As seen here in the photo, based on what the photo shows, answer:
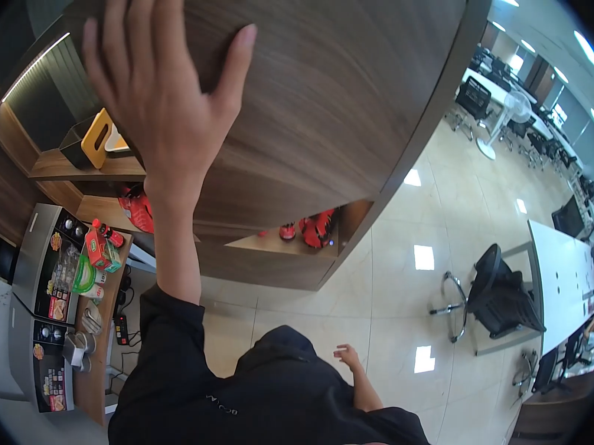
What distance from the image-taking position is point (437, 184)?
82.87 inches

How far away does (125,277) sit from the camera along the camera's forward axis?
136.2 centimetres

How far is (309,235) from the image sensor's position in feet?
2.71

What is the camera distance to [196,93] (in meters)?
0.11

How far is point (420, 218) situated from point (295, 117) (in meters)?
2.01

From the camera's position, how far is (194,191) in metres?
0.16

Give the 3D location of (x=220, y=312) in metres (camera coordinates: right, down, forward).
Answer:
(-0.541, 0.648, 1.473)

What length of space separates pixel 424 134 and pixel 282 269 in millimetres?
917

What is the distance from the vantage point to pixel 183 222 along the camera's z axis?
18.3 cm

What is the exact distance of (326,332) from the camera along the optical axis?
4.719ft

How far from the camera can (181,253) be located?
0.21 m

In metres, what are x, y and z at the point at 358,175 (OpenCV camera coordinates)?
(0.101, -0.076, 0.358)

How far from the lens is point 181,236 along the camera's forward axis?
0.20m

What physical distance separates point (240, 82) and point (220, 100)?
0.061 feet

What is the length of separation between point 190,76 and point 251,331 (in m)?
1.57

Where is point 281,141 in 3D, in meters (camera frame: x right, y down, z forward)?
(-0.016, -0.085, 0.229)
